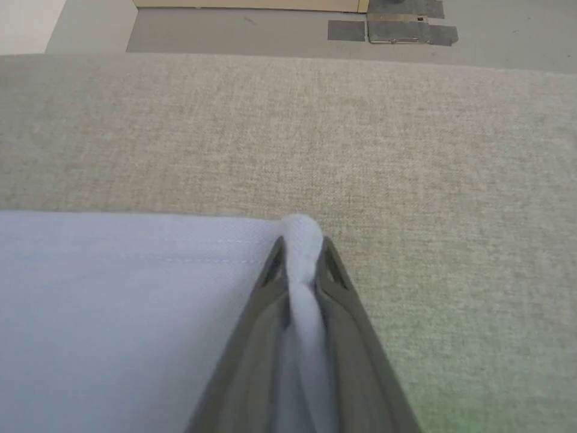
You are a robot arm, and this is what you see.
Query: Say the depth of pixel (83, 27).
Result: 48 centimetres
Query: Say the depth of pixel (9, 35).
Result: 42 centimetres
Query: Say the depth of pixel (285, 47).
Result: 57 centimetres
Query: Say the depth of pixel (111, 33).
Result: 54 centimetres
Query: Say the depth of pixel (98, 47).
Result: 51 centimetres
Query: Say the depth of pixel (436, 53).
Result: 55 centimetres
